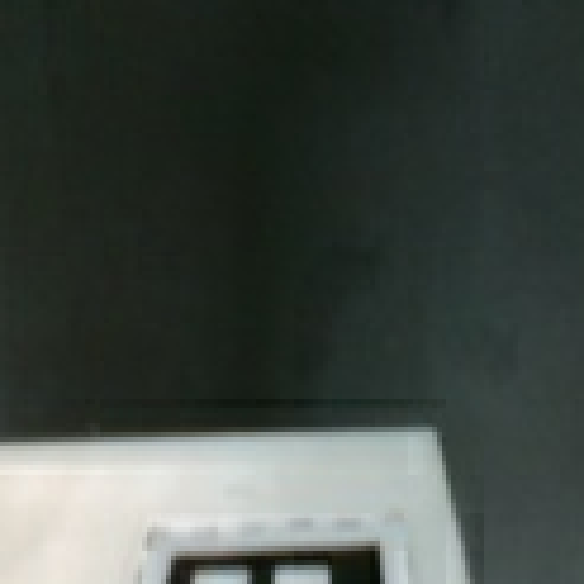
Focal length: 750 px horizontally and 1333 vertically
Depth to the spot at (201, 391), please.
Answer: Roughly 13.8 centimetres from the viewpoint.
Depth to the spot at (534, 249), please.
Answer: Roughly 13.3 centimetres from the viewpoint.
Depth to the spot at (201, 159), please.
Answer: Roughly 13.2 centimetres from the viewpoint.
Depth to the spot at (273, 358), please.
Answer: Roughly 13.7 centimetres from the viewpoint.
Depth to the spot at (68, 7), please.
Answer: Roughly 12.9 centimetres from the viewpoint.
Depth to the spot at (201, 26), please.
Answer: Roughly 12.9 centimetres from the viewpoint.
